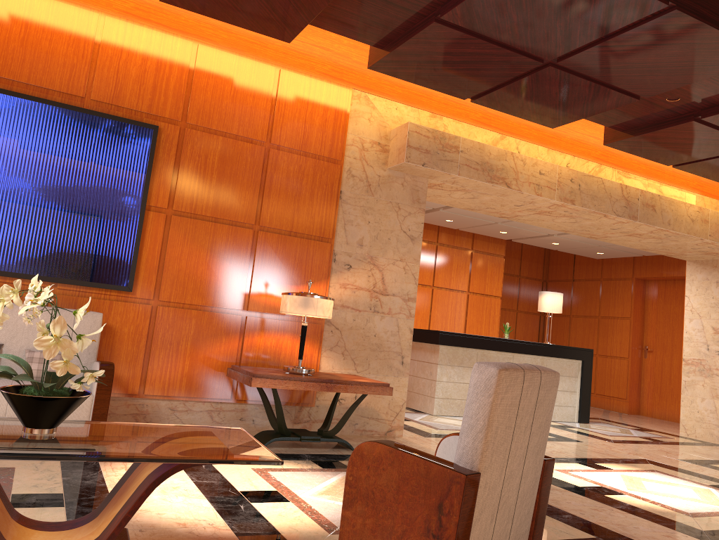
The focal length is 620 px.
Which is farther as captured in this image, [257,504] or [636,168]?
[636,168]

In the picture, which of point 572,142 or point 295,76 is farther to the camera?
point 572,142

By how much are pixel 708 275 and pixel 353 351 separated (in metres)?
6.54

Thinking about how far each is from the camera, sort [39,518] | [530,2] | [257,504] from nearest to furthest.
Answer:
1. [39,518]
2. [257,504]
3. [530,2]

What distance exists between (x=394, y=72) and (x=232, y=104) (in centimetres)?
154

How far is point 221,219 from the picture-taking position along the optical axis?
569 cm

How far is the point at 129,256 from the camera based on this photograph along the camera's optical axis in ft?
17.2

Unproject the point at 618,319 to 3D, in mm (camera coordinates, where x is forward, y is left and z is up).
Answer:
(12683, -5275, -1516)

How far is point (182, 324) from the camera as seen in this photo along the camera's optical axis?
17.9 feet

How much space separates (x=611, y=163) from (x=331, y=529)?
6458mm

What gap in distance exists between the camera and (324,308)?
17.1ft

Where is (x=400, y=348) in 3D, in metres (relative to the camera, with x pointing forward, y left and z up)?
(6.48, -0.43, -1.07)

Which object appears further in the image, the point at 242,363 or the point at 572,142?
the point at 572,142

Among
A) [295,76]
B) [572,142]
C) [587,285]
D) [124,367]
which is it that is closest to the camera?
[124,367]

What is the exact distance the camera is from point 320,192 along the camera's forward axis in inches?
242

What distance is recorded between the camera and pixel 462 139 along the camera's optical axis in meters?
6.58

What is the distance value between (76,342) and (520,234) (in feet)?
29.7

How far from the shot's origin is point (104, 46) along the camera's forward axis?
5.32 m

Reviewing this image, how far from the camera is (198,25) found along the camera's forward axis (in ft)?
18.8

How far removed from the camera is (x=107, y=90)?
5.30m

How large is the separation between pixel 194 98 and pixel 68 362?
388 centimetres

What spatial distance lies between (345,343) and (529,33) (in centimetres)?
332

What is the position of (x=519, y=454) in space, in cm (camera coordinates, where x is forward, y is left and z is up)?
(247, -63, -83)
